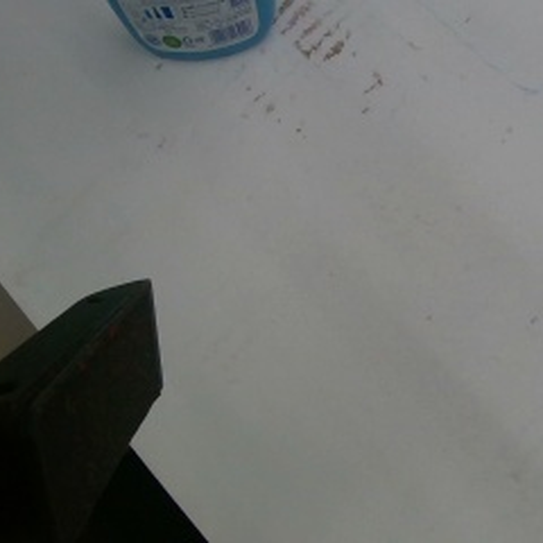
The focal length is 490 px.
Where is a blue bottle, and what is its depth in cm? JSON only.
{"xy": [186, 28], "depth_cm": 27.7}
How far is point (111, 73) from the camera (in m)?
0.304
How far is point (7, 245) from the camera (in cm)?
28.6
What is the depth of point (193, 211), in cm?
28.6
